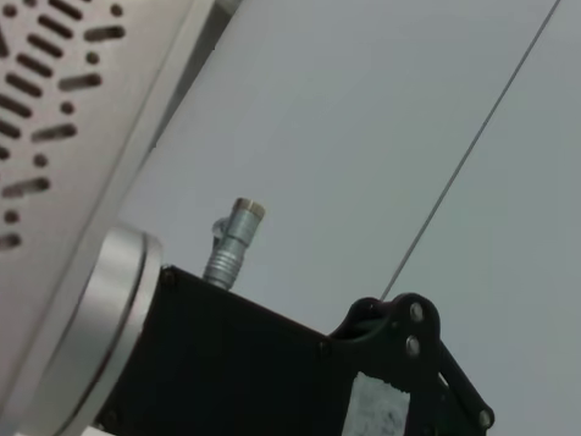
Query: quick q: the spot at [429, 149] farther from cam than the spot at [314, 81]?
Result: nope
